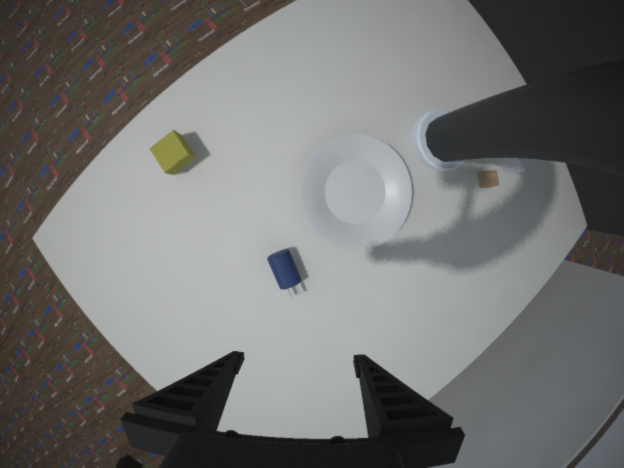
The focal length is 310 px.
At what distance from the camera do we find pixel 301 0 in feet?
1.175

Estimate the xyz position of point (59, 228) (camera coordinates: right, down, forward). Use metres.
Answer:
(-0.381, -0.008, 0.355)

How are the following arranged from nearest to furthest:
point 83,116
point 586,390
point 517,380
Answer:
point 586,390 < point 517,380 < point 83,116

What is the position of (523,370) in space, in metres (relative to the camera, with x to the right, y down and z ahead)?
(0.457, 0.297, 0.510)

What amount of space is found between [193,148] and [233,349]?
28.5 centimetres

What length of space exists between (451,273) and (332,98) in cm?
31.3

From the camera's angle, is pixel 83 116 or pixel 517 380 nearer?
pixel 517 380

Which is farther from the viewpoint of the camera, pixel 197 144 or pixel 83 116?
pixel 83 116

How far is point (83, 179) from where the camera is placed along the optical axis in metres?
0.353

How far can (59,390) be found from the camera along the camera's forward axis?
1.116 metres

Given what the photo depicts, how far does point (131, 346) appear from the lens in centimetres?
39.3

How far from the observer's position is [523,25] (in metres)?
0.334

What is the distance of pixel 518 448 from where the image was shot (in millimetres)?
374

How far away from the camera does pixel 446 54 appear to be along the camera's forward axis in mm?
395

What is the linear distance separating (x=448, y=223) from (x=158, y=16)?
1373 millimetres

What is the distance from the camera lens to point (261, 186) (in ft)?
1.276

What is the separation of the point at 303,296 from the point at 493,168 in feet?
1.186
